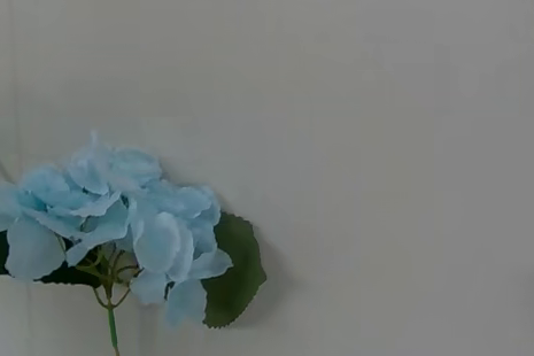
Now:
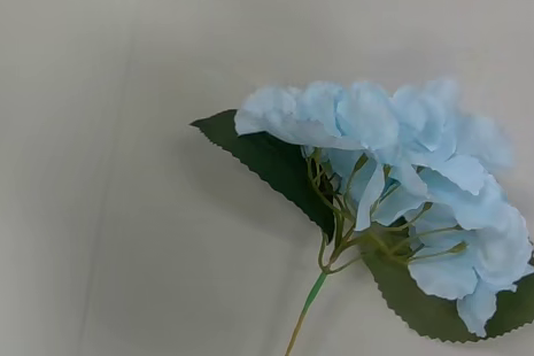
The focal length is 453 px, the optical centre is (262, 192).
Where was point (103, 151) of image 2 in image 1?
[11, 166]
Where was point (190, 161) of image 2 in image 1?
hidden
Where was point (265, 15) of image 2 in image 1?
[133, 5]
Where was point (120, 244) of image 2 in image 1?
hidden
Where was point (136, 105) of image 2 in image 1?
[31, 115]
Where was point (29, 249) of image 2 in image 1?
out of view
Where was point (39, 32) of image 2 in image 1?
out of view
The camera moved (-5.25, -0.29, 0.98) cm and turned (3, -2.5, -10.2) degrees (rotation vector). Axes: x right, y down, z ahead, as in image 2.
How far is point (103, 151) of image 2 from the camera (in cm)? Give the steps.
In image 1: (11, 166)
Lens distortion: small
With the camera's turn undone = (11, 166) rotated by (-3, 2.5, 10.2) degrees = (43, 149)
Disparity in x = 43 − 103 = -60 px
Pixels from centre = 43 − 262 = -219 px
Depth = (focal length × move right − pixels from centre × move ahead) / disparity = (453 × (-5.25) − (-219) × 0.98) / (-60) = (-2378.25 − (-214.62)) / (-60) = -2163.63 / (-60) = 36.1 cm
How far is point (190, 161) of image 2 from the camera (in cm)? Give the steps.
In image 1: hidden, so can't triangulate
Estimated depth ≈ 32.7 cm
